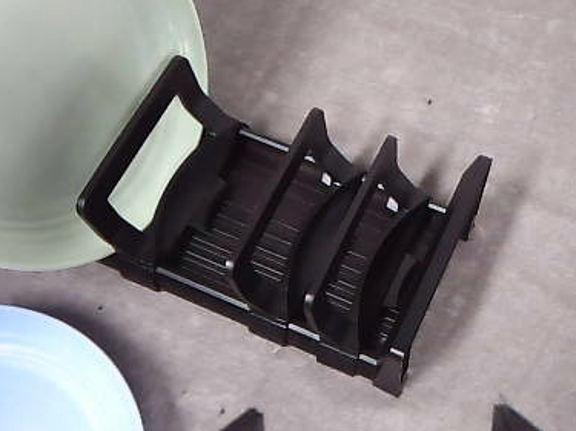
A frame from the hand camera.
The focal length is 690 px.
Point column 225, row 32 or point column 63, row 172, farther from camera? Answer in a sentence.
Of the two, point column 225, row 32 and point column 63, row 172, the farther is point column 225, row 32.
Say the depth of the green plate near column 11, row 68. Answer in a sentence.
The range from the camera to the green plate near column 11, row 68 is 14.6 inches.
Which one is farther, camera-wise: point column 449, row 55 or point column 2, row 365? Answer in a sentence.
Comparing point column 2, row 365 and point column 449, row 55, the more distant object is point column 449, row 55.
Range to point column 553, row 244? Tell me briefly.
Point column 553, row 244 sits 15.8 inches from the camera.
